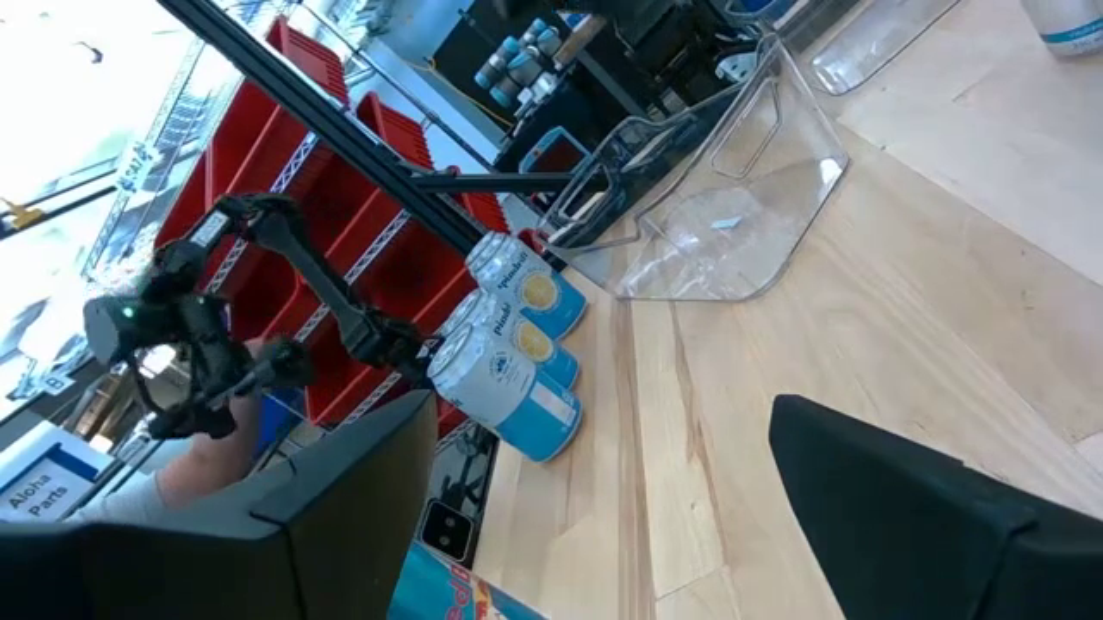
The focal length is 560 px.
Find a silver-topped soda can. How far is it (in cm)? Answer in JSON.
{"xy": [488, 379], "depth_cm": 42.7}
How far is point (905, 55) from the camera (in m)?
0.436
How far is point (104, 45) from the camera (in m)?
3.365
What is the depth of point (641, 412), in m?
0.403
